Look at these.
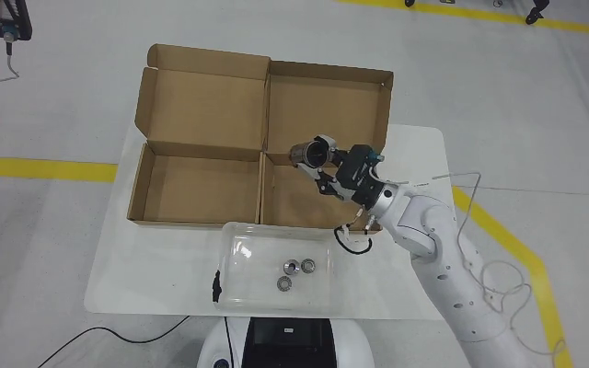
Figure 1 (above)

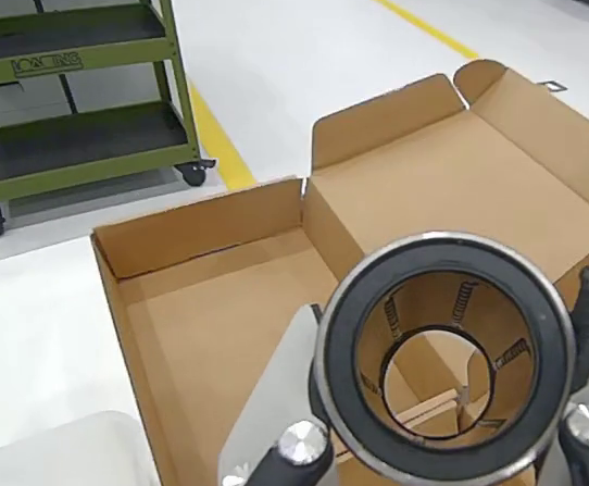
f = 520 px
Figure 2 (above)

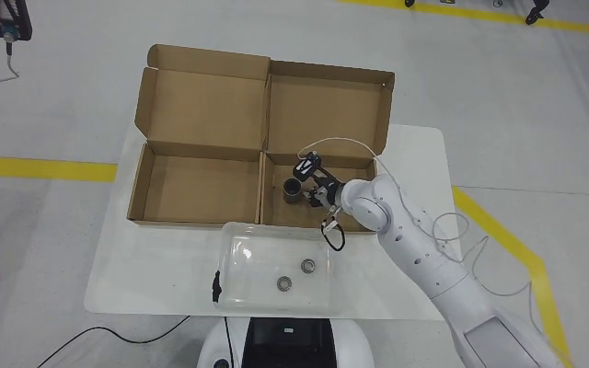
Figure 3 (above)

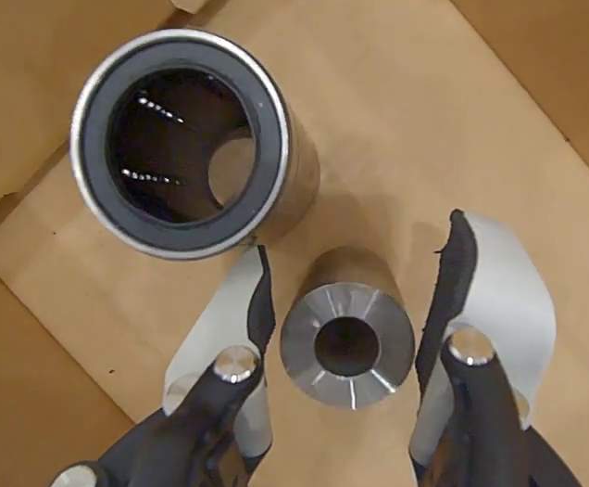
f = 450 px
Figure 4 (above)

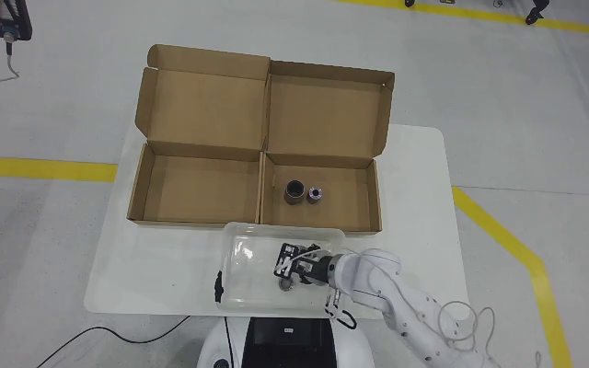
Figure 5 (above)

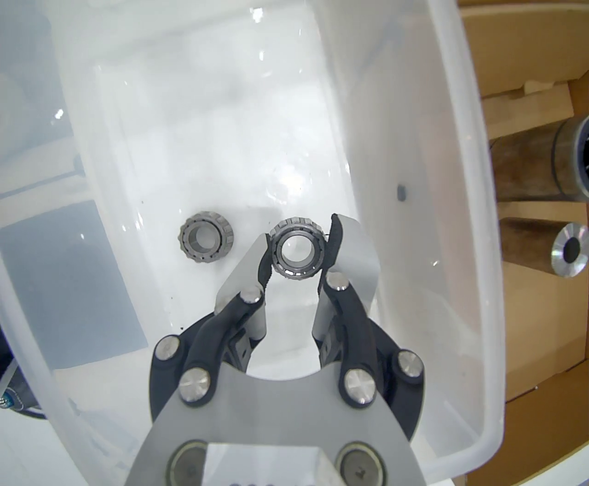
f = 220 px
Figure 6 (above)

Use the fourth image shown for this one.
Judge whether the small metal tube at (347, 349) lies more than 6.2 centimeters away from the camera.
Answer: yep
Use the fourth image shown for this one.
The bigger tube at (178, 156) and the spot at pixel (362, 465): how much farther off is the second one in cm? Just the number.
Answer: 4
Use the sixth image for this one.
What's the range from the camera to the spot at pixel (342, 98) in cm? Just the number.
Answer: 15
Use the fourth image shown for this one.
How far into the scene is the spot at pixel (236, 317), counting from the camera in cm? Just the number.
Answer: 10
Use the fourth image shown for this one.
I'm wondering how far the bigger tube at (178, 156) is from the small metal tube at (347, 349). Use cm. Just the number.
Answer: 8
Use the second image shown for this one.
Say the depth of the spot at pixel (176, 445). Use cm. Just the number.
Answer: 43
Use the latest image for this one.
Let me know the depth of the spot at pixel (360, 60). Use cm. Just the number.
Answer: 12
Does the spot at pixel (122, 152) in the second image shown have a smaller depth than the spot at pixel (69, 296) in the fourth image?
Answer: nope
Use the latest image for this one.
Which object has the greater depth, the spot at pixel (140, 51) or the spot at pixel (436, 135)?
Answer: spot at pixel (140, 51)
